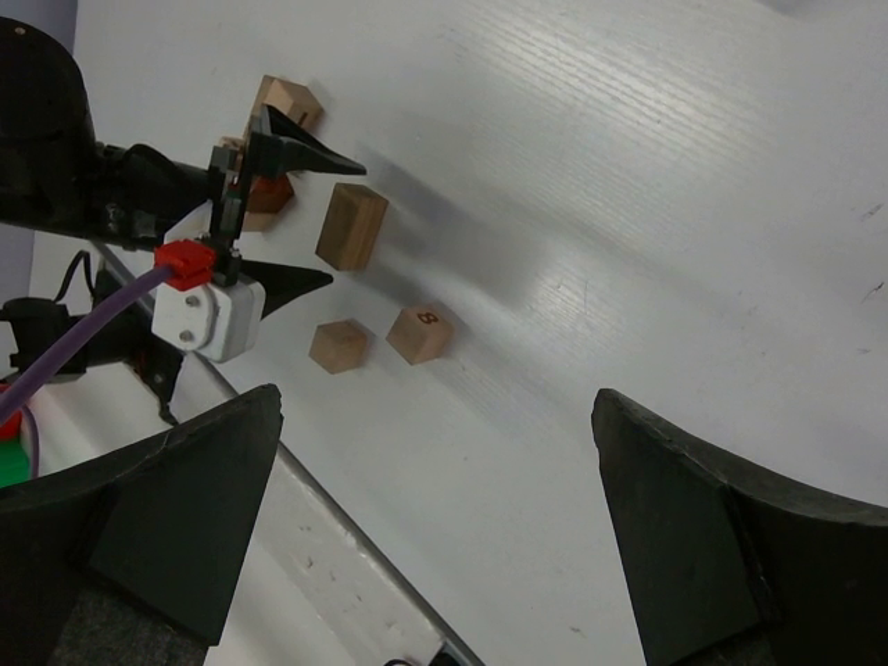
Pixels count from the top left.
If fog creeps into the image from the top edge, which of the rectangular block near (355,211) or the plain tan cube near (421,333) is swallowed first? the rectangular block
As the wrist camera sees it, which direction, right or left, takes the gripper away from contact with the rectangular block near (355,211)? right
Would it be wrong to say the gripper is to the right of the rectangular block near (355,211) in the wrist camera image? no
